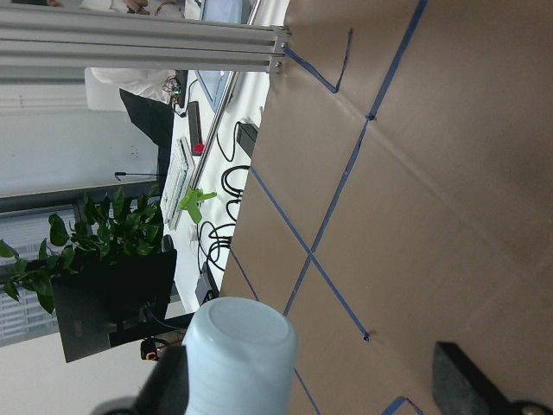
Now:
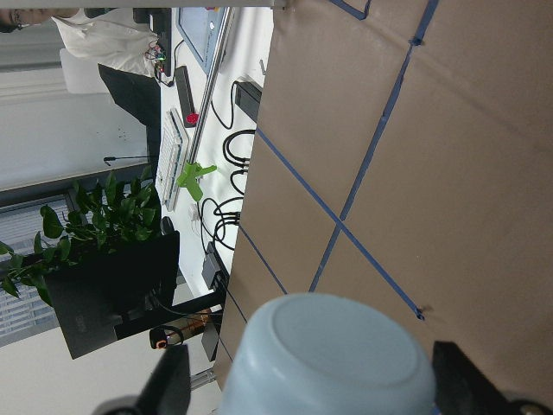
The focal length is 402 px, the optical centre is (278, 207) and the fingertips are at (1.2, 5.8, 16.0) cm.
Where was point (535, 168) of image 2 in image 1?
[447, 223]
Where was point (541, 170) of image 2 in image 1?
[451, 226]
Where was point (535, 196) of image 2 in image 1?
[447, 245]
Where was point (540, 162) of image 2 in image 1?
[450, 220]
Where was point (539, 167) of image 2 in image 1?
[450, 223]
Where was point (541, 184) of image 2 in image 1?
[451, 236]
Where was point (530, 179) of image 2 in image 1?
[443, 232]
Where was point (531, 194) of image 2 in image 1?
[445, 243]
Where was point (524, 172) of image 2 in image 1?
[440, 226]
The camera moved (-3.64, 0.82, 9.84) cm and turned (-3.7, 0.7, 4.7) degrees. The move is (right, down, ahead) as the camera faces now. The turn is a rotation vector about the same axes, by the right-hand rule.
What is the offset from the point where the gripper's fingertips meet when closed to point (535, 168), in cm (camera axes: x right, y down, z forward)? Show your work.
In image 1: (447, 223)
Lens distortion: small
Without the rotation = (447, 223) rotated by (3.7, -0.7, -4.7) degrees = (441, 183)
Disparity in x = 441 - 535 = -94 px
Pixels from centre = 441 - 278 = 163 px
Depth = (focal length × move right - pixels from centre × move ahead) / disparity = (402 × (-3.64) - 163 × 9.84) / (-94) = (-1463.28 - 1603.92) / (-94) = -3067.2 / (-94) = 32.6 cm
Right of the camera = (x - centre x) × depth / focal length = (535 - 278) × 32.6 / 402 = 20.8 cm
Down from the camera = (y - centre y) × depth / focal length = (168 - 207) × 32.6 / 402 = -3.2 cm
From the fingertips = (right, down, depth) - fingertips = (20.8, -3.2, 32.6) - (1.2, 5.8, 16.0) = (19.6, -9.0, 16.6) cm
If I closed now, would that point be between the fingertips? no
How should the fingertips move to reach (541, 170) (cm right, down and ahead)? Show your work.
In image 1: (451, 226)
Lens distortion: small
Without the rotation = (451, 226) rotated by (3.7, -0.7, -4.7) degrees = (445, 186)
Disparity in x = 445 - 541 = -96 px
Pixels from centre = 445 - 278 = 167 px
Depth = (focal length × move right - pixels from centre × move ahead) / disparity = (402 × (-3.64) - 167 × 9.84) / (-96) = (-1463.28 - 1643.28) / (-96) = -3106.56 / (-96) = 32.4 cm
Right of the camera = (x - centre x) × depth / focal length = (541 - 278) × 32.4 / 402 = 21.2 cm
Down from the camera = (y - centre y) × depth / focal length = (170 - 207) × 32.4 / 402 = -3.0 cm
From the fingertips = (right, down, depth) - fingertips = (21.2, -3.0, 32.4) - (1.2, 5.8, 16.0) = (20.0, -8.8, 16.4) cm
If I closed now, would that point be between the fingertips? no
